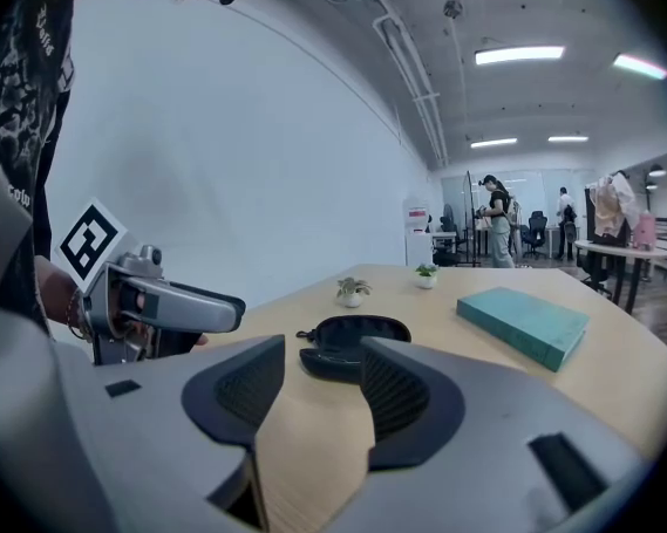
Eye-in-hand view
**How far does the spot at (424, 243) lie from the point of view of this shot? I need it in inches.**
82.9in.

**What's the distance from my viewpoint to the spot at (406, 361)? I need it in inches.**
3.0in.

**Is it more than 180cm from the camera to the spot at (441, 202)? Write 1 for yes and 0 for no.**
1

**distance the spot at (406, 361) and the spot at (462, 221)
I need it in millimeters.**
5454mm.

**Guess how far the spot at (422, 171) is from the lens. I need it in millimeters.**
3462mm.

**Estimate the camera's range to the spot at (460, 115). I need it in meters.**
2.646m.

